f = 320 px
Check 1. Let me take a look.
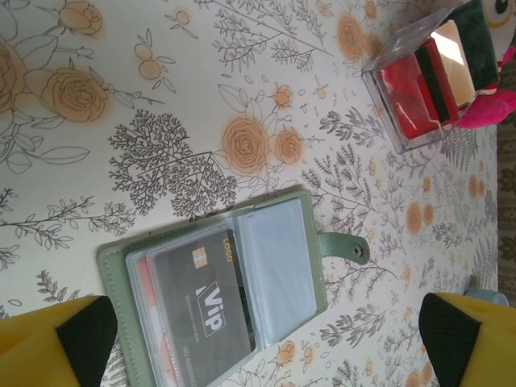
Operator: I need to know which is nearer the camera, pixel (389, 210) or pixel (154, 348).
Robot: Pixel (154, 348)
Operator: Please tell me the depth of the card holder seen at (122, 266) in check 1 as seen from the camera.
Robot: 16.5 cm
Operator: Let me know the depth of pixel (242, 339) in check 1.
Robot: 20.3 cm
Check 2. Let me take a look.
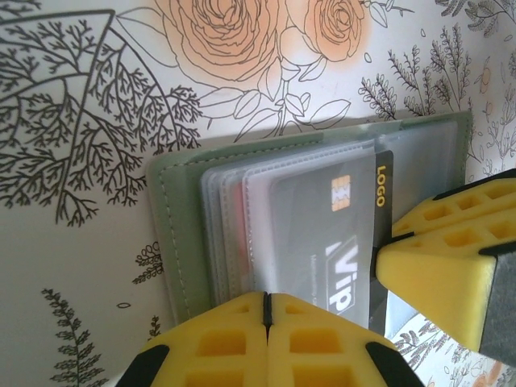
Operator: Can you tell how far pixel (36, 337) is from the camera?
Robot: 7.2 cm
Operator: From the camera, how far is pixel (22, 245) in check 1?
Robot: 14.1 cm
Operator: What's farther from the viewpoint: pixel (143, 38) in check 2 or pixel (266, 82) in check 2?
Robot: Pixel (266, 82) in check 2
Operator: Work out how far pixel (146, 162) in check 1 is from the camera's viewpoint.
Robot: 17.7 cm
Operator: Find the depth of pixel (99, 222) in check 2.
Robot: 7.4 cm
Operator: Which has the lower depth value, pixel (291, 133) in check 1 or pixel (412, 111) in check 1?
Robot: Pixel (291, 133) in check 1
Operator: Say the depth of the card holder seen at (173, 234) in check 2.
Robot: 8.4 cm
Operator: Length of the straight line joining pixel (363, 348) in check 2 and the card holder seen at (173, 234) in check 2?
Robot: 5.3 cm
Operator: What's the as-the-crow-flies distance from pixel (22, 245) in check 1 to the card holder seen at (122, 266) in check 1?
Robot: 4.5 cm
